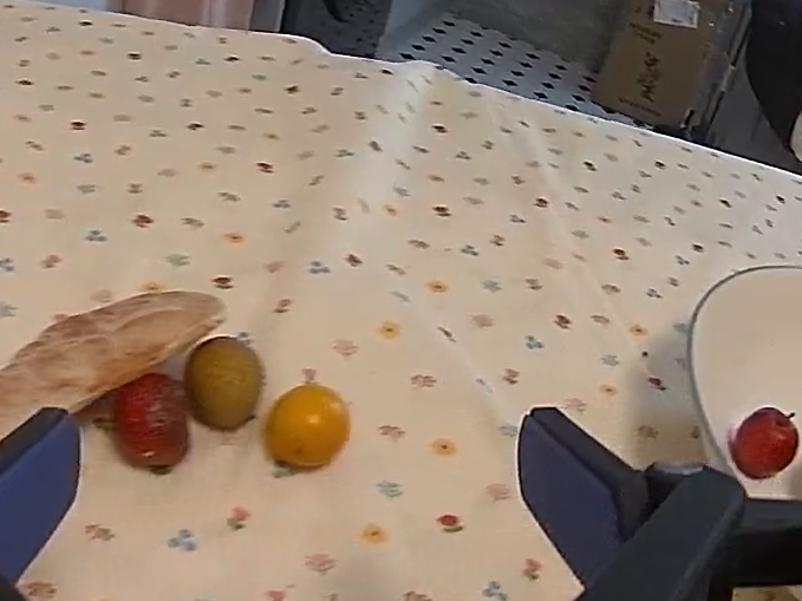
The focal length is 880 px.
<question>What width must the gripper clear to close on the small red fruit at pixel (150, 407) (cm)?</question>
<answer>2.1 centimeters.</answer>
